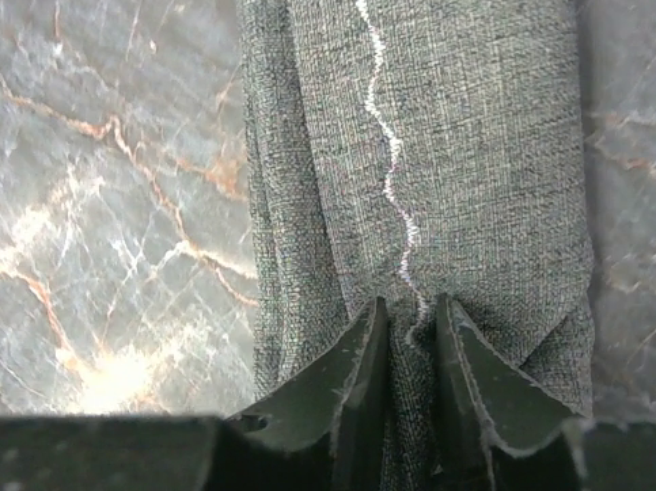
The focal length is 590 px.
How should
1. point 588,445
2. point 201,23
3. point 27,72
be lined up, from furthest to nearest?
point 27,72
point 201,23
point 588,445

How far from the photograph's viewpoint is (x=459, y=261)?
0.143m

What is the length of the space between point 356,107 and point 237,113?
0.051 metres

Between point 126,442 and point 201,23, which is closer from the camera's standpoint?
point 126,442

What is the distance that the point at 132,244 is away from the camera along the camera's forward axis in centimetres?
20.5

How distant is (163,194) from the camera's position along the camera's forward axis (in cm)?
19.8

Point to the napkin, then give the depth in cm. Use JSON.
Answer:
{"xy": [457, 122], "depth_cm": 13.9}

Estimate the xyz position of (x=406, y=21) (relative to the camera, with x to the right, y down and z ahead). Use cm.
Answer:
(1.9, -5.4, 14.0)

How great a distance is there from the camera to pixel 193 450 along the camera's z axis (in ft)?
0.115

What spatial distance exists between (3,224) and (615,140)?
209 mm

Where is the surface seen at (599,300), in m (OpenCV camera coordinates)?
(0.069, 0.014, 0.142)

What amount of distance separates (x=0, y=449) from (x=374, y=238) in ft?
0.389

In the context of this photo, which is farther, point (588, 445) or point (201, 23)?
point (201, 23)

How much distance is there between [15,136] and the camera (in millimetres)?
224

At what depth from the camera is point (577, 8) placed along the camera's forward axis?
0.457ft

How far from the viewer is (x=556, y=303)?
0.452 feet

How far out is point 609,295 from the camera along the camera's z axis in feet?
0.461

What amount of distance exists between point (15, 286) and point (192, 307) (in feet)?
0.249
